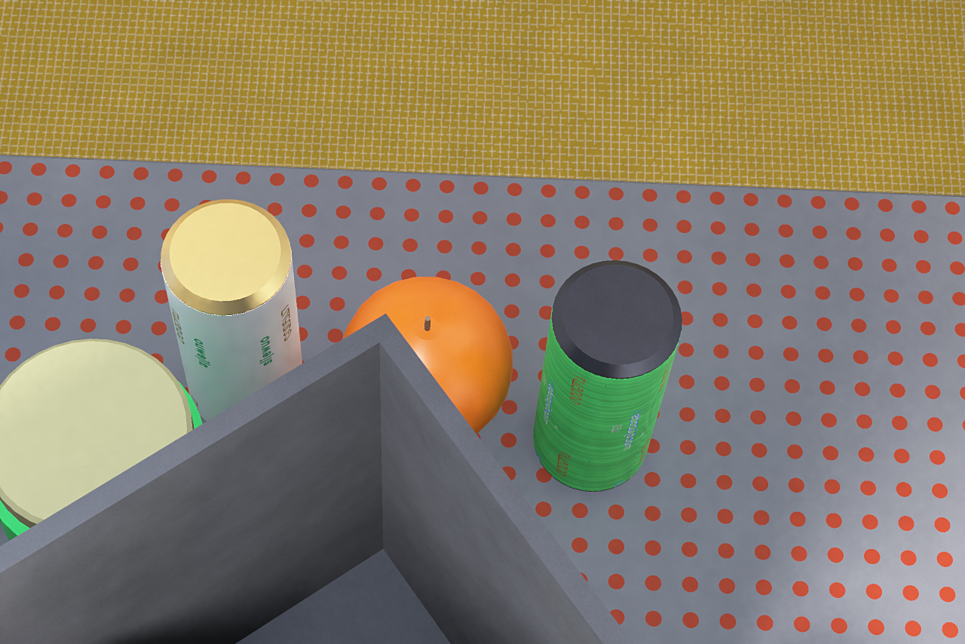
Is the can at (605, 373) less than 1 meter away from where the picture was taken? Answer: Yes
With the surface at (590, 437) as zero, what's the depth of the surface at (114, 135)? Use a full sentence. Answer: The distance from the camera to the surface at (114, 135) exceeds that to the surface at (590, 437) by 1.18 meters.
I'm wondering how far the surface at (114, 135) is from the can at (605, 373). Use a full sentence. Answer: Measured point to point, the can at (605, 373) and the surface at (114, 135) are 1.32 meters apart.
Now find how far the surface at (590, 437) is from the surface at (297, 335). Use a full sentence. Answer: Measured in 3D, the distance from the surface at (297, 335) to the surface at (590, 437) is 0.14 meters.
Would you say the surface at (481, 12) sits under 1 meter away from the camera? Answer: No
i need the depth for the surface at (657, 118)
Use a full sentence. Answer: The image puts the surface at (657, 118) at a depth of 2.10 meters.
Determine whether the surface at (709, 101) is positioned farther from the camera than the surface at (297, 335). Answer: Yes
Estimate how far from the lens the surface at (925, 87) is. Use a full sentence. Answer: The surface at (925, 87) appears at a camera distance of 2.12 meters.
